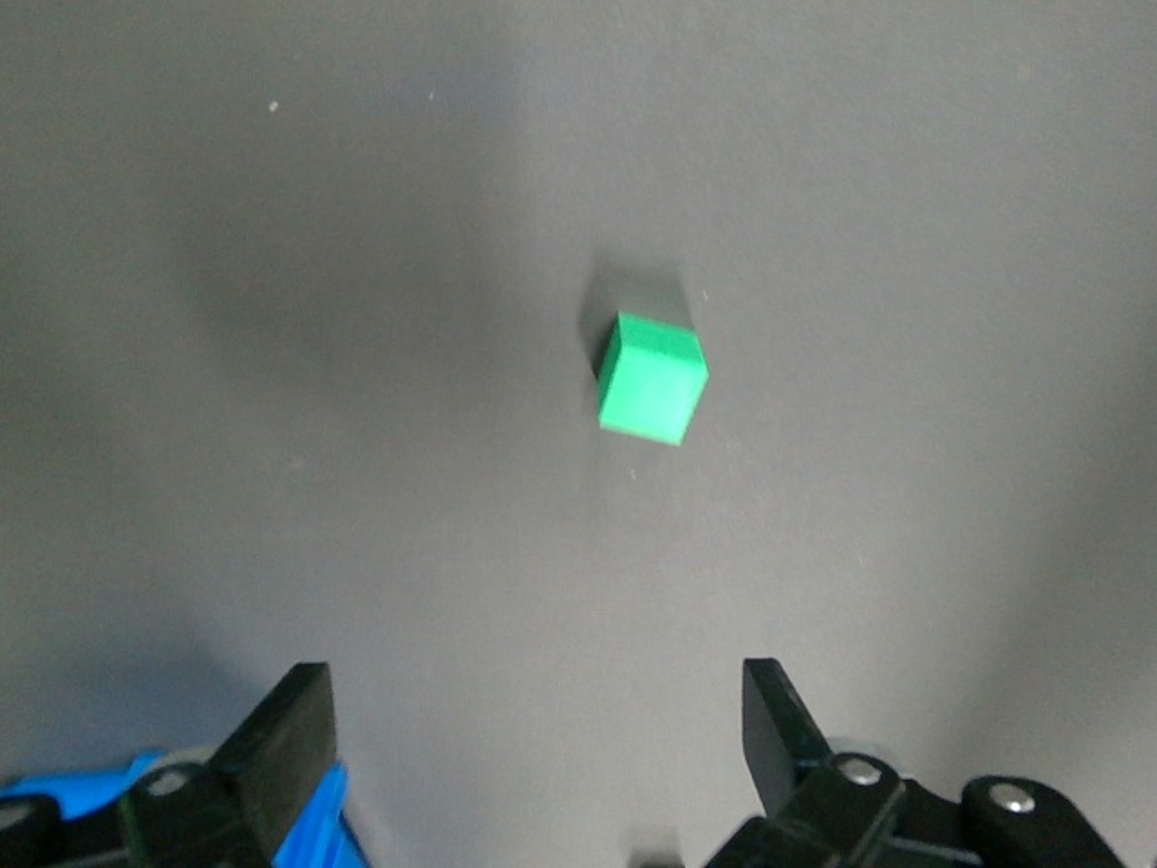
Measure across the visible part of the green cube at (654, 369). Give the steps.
True size: about 4.8 cm
Edges: (637, 435), (666, 325)
Apparent size = sqrt((666 - 637)^2 + (435 - 325)^2) = 114 px
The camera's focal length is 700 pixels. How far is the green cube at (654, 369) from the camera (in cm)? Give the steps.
Distance = focal length * true size / apparent size = 700 * 4.8 / 114 = 29.5 cm
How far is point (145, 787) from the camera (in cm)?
10.4
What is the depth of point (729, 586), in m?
0.383
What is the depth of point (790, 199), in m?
0.269
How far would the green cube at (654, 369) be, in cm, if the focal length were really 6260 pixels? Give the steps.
Distance = focal length * true size / apparent size = 6260 * 4.8 / 114 = 263.6 cm
